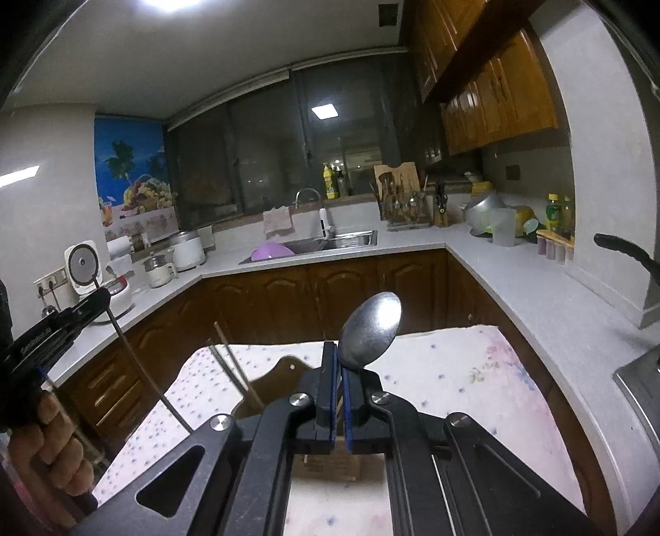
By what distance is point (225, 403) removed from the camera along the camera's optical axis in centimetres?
45.6

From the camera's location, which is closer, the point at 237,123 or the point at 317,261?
the point at 317,261

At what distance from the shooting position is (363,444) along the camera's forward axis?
0.07m

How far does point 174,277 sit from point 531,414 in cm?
185.1

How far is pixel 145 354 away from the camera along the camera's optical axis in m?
0.94

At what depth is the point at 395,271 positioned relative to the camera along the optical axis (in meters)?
1.24

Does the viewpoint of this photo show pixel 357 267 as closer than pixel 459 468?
No

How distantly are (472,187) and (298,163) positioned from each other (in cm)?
127.0

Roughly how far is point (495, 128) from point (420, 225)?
0.81 metres

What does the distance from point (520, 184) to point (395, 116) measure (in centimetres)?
101.7

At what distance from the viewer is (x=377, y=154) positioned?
1672 mm

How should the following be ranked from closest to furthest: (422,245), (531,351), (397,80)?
(531,351) < (422,245) < (397,80)

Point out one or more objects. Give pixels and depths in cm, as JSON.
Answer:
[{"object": "spoon", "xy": [371, 330], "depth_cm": 10.0}, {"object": "wooden utensil holder", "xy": [280, 371], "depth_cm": 29.3}, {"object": "counter", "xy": [474, 371], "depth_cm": 41.6}]

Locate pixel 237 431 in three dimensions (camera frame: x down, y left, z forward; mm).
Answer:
(46, 31, 66)

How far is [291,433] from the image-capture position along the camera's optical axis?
68 mm

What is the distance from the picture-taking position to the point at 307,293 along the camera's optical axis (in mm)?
1362

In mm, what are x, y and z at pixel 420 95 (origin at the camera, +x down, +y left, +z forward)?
(-1413, -642, 1443)

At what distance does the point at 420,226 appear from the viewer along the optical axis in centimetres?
150.8
